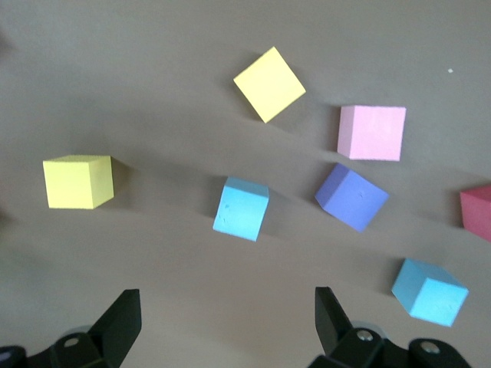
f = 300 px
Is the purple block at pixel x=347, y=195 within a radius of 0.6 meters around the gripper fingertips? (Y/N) Y
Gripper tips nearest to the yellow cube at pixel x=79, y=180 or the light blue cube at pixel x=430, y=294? The yellow cube
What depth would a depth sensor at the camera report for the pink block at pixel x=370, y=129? 0.351 meters
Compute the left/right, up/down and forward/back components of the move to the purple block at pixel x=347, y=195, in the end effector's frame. Right: 0.137 meters, up: 0.022 meters, forward: 0.209 meters
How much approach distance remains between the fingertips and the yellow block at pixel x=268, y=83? 0.197 meters
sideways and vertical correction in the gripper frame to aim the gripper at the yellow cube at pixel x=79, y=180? Left: 0.200 meters, up: 0.041 meters
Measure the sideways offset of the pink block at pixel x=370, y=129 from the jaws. Right: 0.159 meters
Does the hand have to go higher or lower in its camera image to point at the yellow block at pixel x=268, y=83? Up
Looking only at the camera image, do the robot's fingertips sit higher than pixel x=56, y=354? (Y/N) Y
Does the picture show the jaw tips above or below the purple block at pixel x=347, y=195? Below
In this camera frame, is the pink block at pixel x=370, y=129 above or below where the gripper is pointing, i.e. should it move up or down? Up
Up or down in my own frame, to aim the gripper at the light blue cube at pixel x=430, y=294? Down
